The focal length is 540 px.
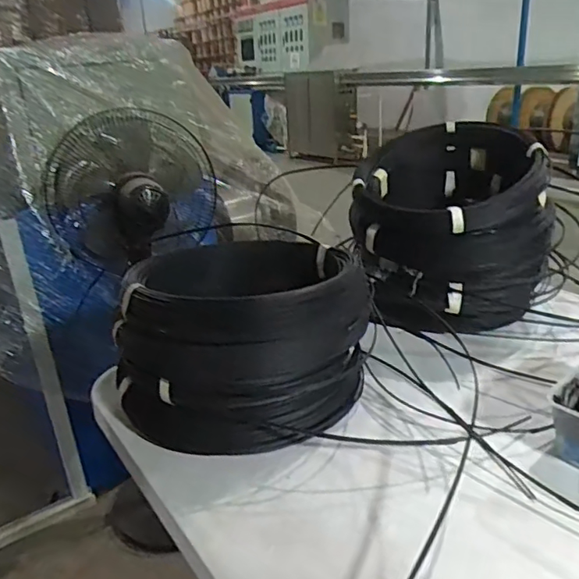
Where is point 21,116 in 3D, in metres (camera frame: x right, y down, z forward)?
(-0.572, -0.369, 1.162)

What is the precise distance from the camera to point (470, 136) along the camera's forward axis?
895 mm

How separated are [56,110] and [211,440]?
949 millimetres

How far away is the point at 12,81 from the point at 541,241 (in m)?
1.070

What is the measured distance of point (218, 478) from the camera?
0.571 m

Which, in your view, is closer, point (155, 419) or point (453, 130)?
point (155, 419)

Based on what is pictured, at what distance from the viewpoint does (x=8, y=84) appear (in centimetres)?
112.8

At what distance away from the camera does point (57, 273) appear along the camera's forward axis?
4.072 feet

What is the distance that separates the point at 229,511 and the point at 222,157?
114.8cm

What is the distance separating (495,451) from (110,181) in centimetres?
106.2

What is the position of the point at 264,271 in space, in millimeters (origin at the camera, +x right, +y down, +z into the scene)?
(-36, -25, 770)

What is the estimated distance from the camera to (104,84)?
123.8cm

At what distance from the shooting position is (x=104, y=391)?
2.341ft

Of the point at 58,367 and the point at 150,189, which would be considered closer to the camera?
the point at 150,189

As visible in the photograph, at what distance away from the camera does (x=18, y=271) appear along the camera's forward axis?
1254mm

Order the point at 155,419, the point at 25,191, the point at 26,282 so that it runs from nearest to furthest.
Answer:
the point at 155,419
the point at 25,191
the point at 26,282

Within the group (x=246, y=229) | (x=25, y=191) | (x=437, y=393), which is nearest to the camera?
(x=437, y=393)

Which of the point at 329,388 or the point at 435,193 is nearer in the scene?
the point at 329,388

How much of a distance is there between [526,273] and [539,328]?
0.300 feet

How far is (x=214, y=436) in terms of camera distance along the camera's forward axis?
1.966 ft

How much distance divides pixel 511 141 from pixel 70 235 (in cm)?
95.4

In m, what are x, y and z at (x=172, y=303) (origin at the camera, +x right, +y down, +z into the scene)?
(-0.121, 0.015, 0.563)

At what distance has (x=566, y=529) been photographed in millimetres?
489
